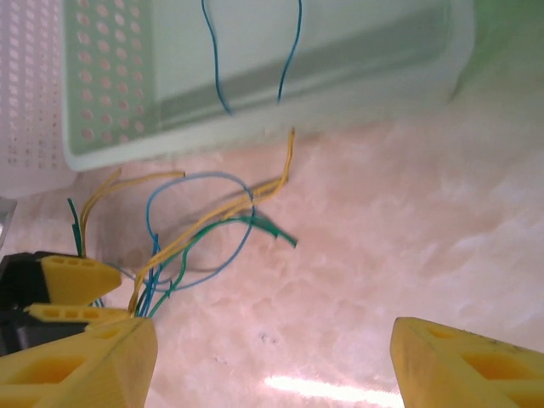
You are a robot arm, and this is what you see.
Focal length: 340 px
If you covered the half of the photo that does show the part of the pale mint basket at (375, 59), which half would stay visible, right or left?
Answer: Left.
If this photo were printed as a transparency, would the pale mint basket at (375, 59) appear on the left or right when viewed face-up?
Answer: Right.
